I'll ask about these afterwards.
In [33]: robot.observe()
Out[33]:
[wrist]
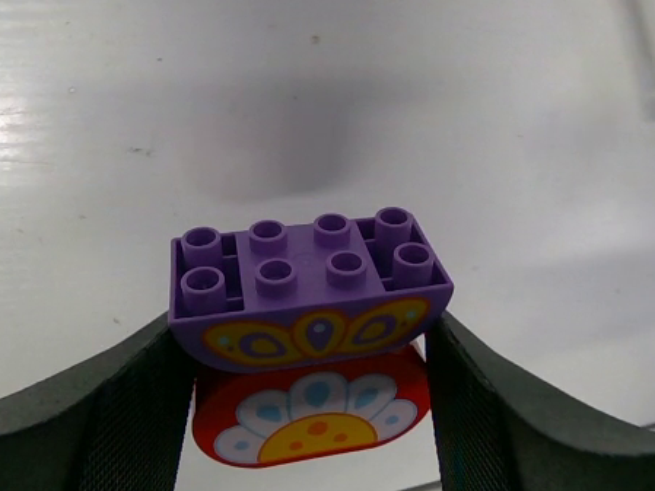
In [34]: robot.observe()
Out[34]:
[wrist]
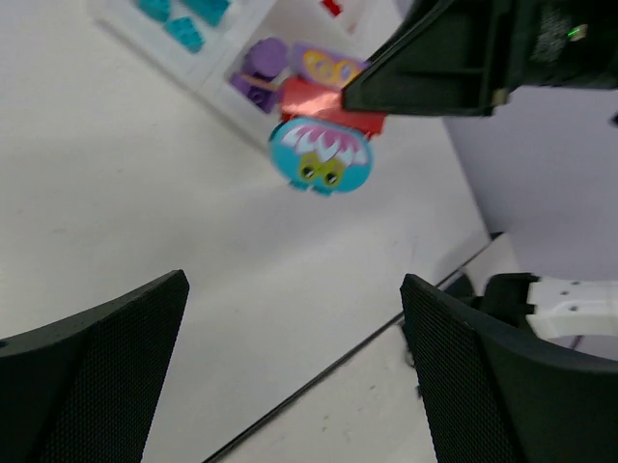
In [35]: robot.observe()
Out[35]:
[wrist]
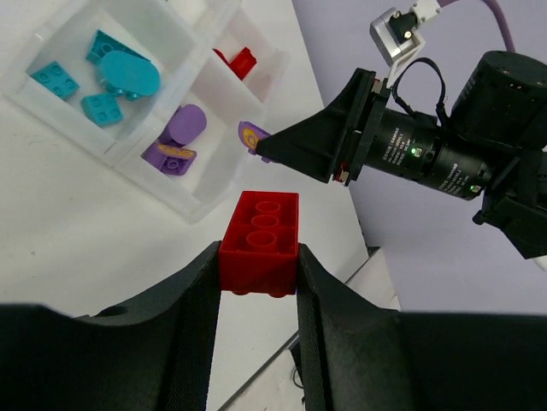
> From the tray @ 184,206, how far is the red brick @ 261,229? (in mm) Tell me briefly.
Looks like 289 mm.
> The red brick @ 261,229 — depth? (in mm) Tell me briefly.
147 mm or so.
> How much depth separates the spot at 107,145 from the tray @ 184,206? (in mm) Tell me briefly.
65 mm behind.
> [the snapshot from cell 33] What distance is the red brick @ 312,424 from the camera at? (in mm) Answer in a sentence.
I'd say 145 mm.
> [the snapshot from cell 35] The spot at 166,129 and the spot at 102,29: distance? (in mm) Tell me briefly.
~138 mm
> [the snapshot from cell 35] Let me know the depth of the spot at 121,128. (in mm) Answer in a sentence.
I'd estimate 396 mm.
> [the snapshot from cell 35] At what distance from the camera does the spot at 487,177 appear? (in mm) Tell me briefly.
Around 281 mm.
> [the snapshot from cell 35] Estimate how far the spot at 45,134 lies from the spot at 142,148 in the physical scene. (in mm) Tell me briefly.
About 98 mm apart.
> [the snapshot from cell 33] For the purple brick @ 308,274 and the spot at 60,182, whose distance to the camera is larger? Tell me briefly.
Probably the spot at 60,182.
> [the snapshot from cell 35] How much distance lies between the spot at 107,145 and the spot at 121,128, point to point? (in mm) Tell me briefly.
Straight line: 53 mm.
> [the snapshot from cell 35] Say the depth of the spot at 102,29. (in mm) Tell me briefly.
395 mm, roughly.
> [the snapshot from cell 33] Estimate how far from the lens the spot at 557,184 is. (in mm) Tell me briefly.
Close to 285 mm.
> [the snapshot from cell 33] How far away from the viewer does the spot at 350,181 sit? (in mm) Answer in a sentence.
The spot at 350,181 sits about 247 mm away.
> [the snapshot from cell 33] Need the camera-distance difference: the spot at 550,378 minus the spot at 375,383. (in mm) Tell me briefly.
Estimated 220 mm.
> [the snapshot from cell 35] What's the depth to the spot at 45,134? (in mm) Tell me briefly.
Somewhere near 344 mm.
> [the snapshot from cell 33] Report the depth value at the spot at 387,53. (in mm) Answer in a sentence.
It's roughly 224 mm from the lens.
